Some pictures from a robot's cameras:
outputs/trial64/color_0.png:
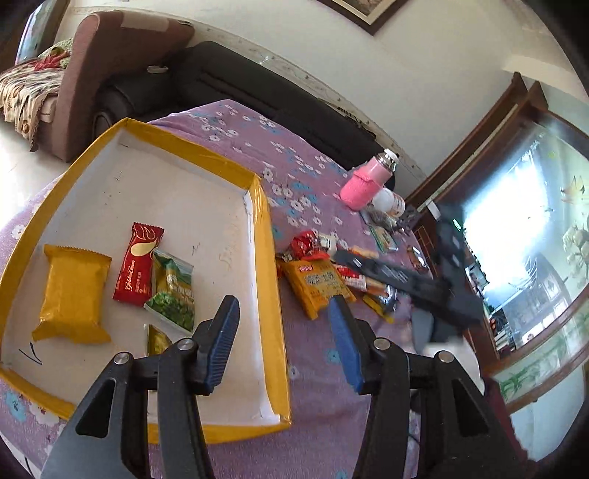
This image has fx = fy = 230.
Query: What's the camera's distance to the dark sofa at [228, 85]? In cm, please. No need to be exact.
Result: Approx. 120 cm
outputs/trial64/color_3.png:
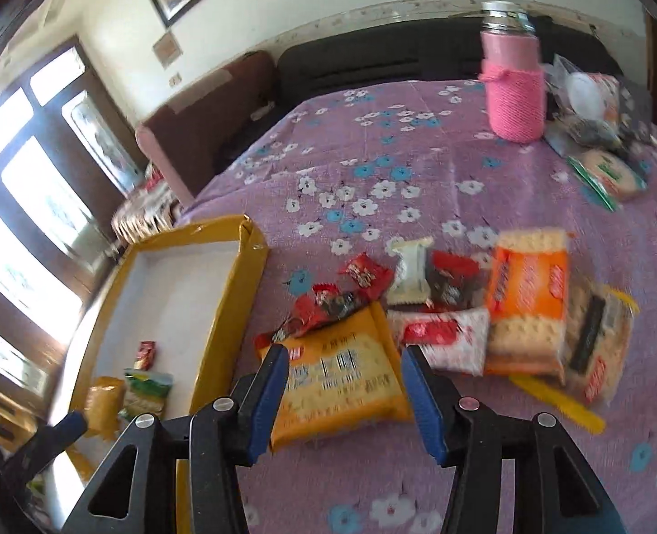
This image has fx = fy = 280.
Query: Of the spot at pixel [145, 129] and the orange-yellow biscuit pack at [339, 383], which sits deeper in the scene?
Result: The spot at pixel [145, 129]
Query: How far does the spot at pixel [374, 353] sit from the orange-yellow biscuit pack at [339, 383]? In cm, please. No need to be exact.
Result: Approx. 3 cm
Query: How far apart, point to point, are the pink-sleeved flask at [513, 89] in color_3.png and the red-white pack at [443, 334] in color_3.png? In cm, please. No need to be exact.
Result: Approx. 29 cm
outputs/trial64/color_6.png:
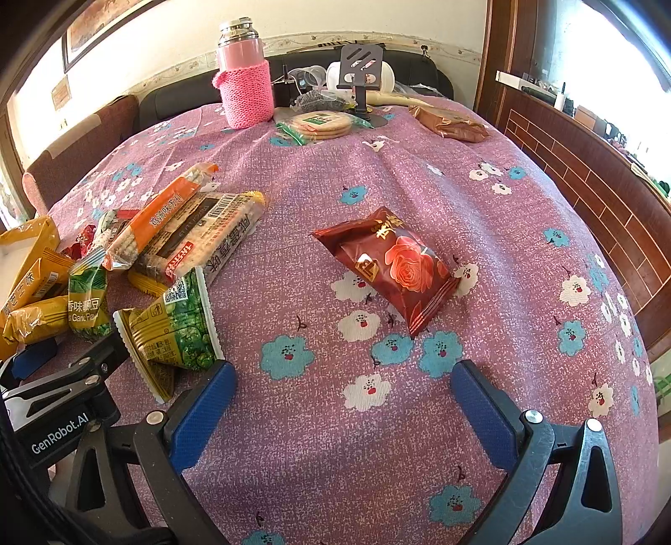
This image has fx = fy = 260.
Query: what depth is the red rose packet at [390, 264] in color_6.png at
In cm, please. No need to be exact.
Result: Approx. 12 cm
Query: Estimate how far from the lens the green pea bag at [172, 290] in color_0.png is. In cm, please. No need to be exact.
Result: Approx. 16 cm
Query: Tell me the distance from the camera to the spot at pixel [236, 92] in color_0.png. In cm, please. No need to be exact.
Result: Approx. 123 cm
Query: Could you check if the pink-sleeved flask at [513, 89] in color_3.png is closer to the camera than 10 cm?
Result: No
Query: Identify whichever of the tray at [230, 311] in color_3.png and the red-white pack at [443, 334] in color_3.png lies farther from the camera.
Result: The tray
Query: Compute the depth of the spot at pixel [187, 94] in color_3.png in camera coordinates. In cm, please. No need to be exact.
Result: Approx. 105 cm
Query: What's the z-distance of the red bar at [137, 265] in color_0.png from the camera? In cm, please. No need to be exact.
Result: Approx. 17 cm
